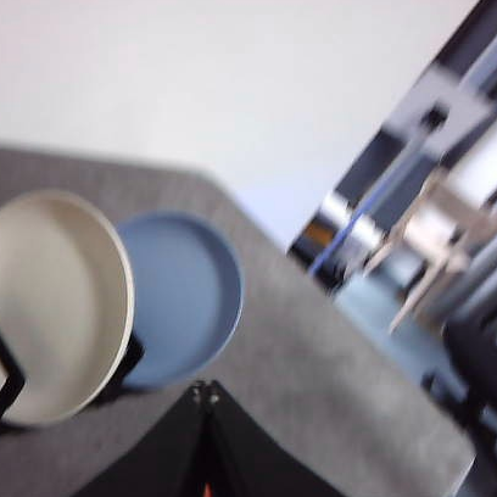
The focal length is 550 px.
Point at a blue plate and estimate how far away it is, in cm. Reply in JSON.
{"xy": [184, 262], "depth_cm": 60.5}
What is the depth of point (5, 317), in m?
0.51
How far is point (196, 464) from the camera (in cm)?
11.2
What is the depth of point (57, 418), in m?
0.44
